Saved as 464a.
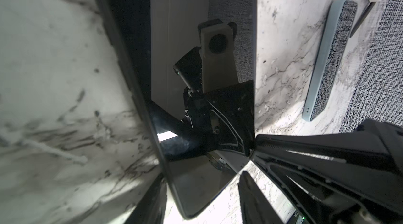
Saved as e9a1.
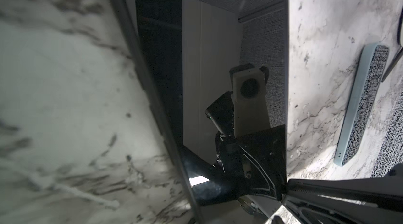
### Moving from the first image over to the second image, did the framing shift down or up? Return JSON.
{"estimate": "up"}

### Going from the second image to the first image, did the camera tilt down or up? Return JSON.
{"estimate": "down"}

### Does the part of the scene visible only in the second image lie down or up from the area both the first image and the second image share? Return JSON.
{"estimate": "up"}

